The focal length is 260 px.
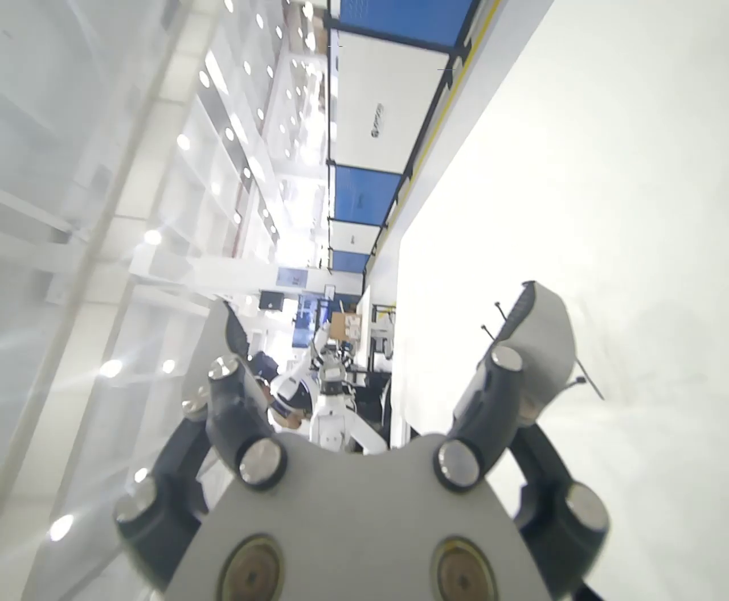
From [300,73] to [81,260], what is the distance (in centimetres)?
478.5

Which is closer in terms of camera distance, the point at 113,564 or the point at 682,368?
the point at 682,368

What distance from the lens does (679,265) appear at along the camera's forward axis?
16.9 cm

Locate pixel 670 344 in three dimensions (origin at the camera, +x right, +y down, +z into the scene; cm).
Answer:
(19.4, 4.1, 17.1)

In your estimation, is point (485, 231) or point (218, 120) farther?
point (218, 120)

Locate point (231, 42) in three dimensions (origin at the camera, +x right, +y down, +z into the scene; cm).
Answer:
(-226.8, -366.9, 387.3)

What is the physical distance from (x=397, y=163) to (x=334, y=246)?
212.6 cm

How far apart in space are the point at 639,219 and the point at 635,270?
0.039m

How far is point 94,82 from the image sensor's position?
2519mm

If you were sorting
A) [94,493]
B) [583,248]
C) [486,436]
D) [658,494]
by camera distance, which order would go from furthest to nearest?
[94,493] → [583,248] → [658,494] → [486,436]

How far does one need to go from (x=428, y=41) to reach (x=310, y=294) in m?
3.648

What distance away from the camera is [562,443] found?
234 mm

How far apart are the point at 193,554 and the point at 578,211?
1.052 feet

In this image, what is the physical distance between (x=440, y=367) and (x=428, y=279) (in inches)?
8.67

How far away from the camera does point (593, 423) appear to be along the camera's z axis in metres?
0.211

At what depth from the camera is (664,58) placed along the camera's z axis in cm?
18.5

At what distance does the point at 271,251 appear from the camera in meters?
5.417

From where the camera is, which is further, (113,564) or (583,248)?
(113,564)

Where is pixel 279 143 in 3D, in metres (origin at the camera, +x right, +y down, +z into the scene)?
(-2.031, -2.808, 5.110)

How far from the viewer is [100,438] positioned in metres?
3.050

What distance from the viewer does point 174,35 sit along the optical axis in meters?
3.266

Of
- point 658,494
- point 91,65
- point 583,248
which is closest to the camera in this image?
point 658,494

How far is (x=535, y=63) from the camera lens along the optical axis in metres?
0.337
